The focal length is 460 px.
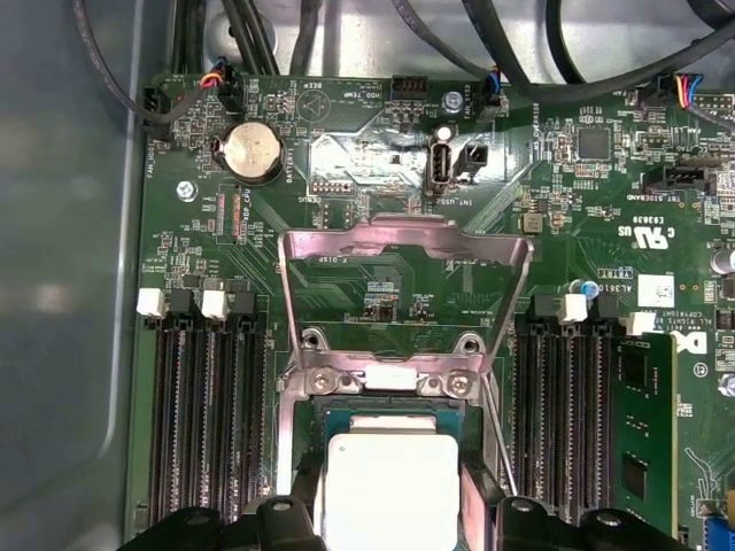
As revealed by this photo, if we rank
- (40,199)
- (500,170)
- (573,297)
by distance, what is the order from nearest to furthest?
(40,199), (573,297), (500,170)

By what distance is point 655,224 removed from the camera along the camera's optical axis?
6.41 inches

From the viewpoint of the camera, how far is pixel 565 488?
6.07 inches

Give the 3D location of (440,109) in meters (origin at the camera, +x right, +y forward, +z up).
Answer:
(0.027, 0.165, 0.062)

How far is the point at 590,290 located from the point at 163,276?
14.8 cm

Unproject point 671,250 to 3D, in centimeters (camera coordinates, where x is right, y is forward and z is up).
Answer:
(11.0, 16.2, 1.1)

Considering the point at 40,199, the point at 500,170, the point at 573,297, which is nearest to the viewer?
the point at 40,199

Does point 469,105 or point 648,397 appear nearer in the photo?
point 648,397

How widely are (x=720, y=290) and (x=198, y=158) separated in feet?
0.635

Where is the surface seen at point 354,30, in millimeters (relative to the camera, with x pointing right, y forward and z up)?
(-4, 182, 100)

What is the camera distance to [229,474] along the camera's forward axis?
6.14 inches

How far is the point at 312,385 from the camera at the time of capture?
0.498ft

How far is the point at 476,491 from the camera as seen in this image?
124 mm

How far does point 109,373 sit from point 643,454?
6.76 inches

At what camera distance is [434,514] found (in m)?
0.141

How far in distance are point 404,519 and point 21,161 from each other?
0.144 meters

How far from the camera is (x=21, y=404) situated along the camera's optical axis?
11.2 cm

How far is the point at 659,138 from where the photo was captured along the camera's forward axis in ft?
0.540

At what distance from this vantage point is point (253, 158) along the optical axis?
15.8cm

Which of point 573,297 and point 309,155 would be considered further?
point 309,155

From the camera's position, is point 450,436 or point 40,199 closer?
point 40,199

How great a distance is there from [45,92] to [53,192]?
0.026 metres

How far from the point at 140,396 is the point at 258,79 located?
120mm
